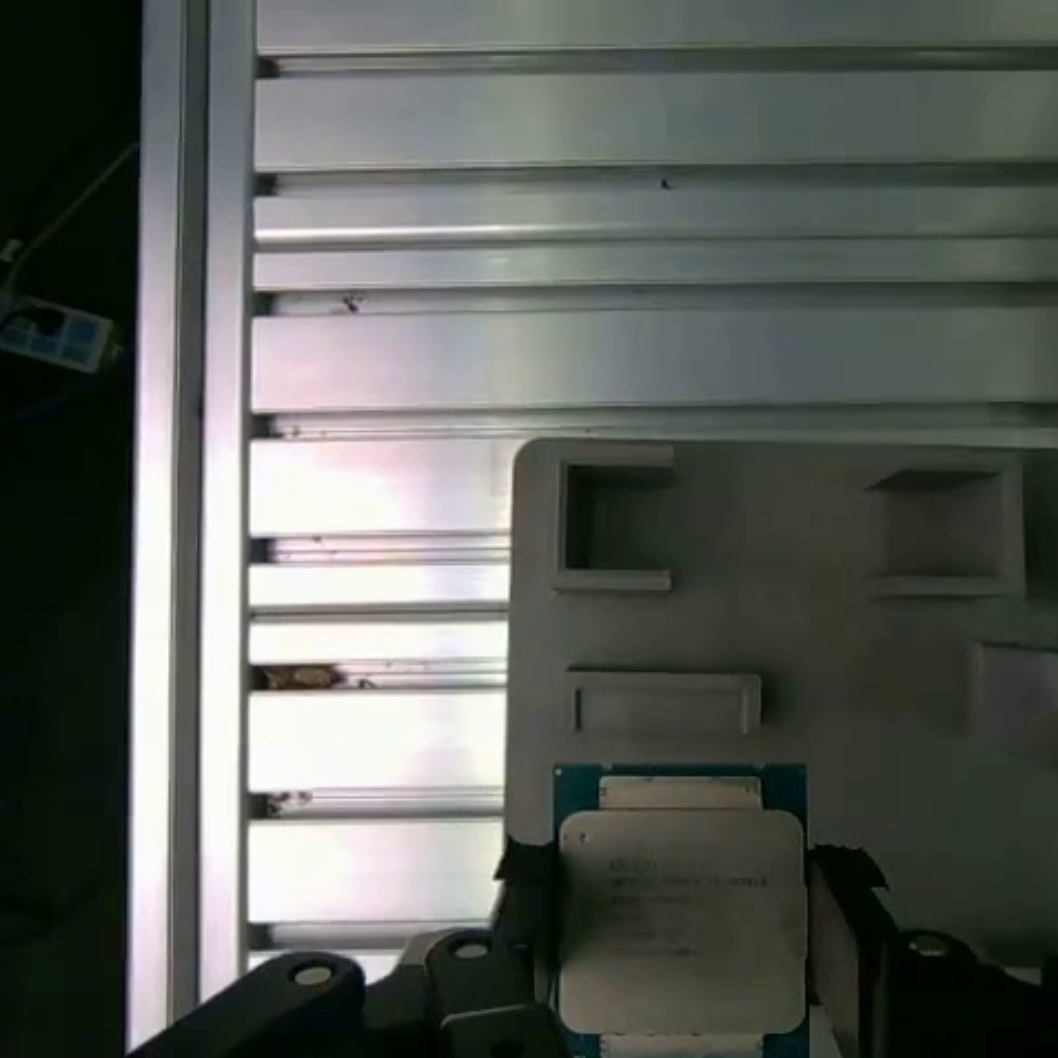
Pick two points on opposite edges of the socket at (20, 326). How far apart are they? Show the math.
Physical size ~ 7.2 cm
Endpoints: (13, 353), (28, 298)
Apparent size = sqrt((28 - 13)**2 + (353 - 298)**2) = 57 px
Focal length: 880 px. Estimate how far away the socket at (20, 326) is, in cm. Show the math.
Distance = focal length * physical size / apparent size = 880 * 7.2 / 57 = 111.2 cm
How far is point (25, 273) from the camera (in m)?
1.118
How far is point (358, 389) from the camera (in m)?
0.280
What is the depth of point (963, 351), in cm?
28.0
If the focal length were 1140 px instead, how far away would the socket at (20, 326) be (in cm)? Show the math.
Distance = focal length * physical size / apparent size = 1140 * 7.2 / 57 = 144.0 cm
